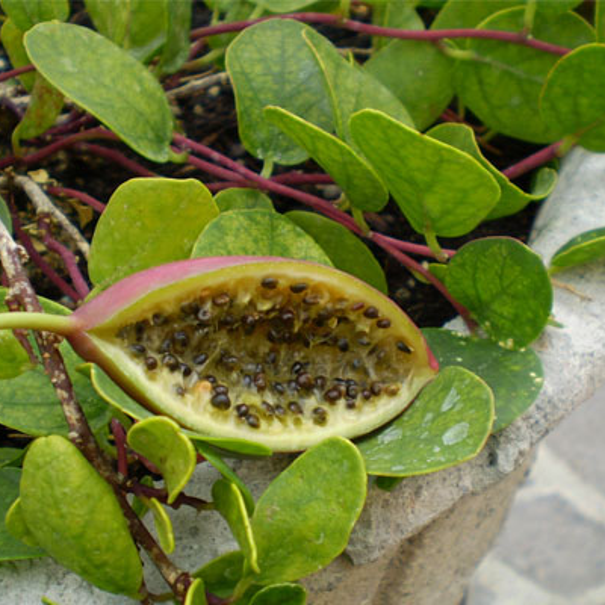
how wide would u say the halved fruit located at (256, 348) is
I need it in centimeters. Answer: The halved fruit located at (256, 348): about 2.7 cm.
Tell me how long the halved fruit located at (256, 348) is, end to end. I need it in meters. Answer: I make the halved fruit located at (256, 348) about 0.054 m.
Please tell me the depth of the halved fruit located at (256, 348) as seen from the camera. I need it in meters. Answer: The halved fruit located at (256, 348) sits about 0.213 m away.
